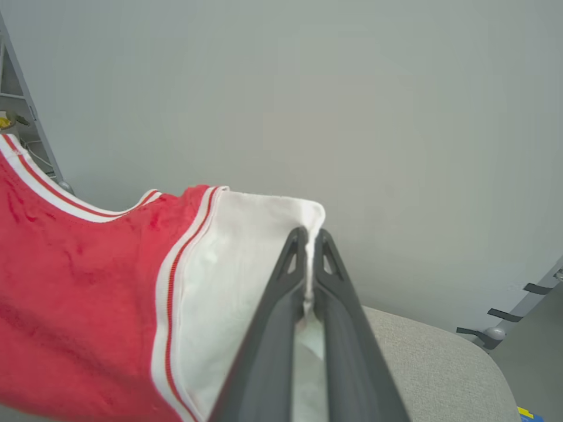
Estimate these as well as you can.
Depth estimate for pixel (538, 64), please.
Roughly 33.3 centimeters.
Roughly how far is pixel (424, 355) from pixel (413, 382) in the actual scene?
Roughly 5.0 centimeters.
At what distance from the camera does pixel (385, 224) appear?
Roughly 54.9 centimeters.
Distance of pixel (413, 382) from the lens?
Roughly 35.7 centimeters.
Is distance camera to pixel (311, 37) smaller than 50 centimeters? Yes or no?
Yes.
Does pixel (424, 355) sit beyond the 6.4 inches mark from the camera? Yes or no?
Yes.
